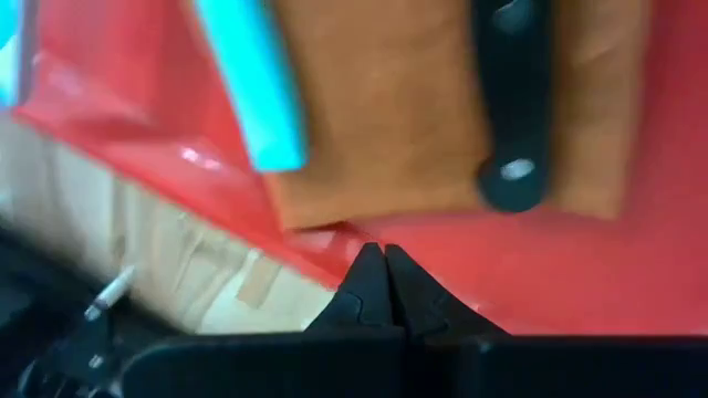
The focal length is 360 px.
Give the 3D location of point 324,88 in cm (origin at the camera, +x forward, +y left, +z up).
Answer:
(10.8, 1.0, 3.4)

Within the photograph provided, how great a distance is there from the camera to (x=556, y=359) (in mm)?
35

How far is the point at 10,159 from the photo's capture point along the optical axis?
0.20 metres

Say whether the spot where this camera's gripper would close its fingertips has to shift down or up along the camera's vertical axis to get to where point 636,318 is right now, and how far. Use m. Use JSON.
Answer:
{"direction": "down", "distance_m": 0.025}

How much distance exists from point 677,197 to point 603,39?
0.184ft

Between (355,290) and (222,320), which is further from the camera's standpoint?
(222,320)

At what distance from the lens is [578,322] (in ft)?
0.47

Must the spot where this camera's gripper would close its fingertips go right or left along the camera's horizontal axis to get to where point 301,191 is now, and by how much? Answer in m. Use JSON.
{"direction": "left", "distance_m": 0.031}

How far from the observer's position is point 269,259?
189 mm

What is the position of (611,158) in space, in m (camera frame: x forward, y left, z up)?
(0.090, -0.065, 0.011)

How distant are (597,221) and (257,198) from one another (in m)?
0.12

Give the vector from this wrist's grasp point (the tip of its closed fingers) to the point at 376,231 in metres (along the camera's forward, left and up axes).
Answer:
(0.034, 0.002, 0.007)

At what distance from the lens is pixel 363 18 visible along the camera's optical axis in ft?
0.30

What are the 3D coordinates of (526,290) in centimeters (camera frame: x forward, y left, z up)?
(13.7, -6.5, -3.4)

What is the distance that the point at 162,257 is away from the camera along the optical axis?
0.718ft

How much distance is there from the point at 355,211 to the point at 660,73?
9.5 centimetres

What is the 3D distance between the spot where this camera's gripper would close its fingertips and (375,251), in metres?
0.01

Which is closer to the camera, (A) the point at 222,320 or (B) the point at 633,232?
(B) the point at 633,232

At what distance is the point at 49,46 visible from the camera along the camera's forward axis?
13.9 cm

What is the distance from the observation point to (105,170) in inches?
7.18

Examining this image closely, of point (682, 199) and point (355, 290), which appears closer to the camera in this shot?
point (355, 290)

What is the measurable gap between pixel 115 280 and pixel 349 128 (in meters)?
0.23

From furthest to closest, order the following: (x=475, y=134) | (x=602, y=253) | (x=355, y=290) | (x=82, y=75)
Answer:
1. (x=82, y=75)
2. (x=602, y=253)
3. (x=475, y=134)
4. (x=355, y=290)

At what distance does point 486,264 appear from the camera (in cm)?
13.5

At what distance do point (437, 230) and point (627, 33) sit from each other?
0.08m

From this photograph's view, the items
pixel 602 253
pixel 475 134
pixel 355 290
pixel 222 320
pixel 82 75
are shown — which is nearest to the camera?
pixel 355 290

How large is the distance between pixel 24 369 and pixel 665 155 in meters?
0.37
